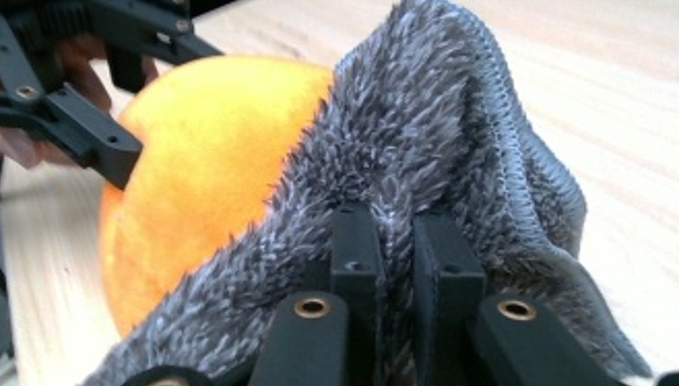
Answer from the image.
Does the camera see the ball at x=205, y=141 at a greater distance than the grey cover at x=422, y=110?
yes
Please report the distance between the lens and the spot at x=587, y=318. (in m) Tell me briefly.
The spot at x=587, y=318 sits 0.096 m from the camera.
camera to the spot at x=467, y=339 distance pls
(in m) Tell me briefly.
Measured from the camera, the spot at x=467, y=339 is 0.068 m away.
How far away from the viewer does the spot at x=5, y=252 sit? (in m) Tell me briefly.
In camera coordinates, the spot at x=5, y=252 has a depth of 0.280 m.
Would the spot at x=217, y=139 be more than 0.29 m from the camera in this shot?
no
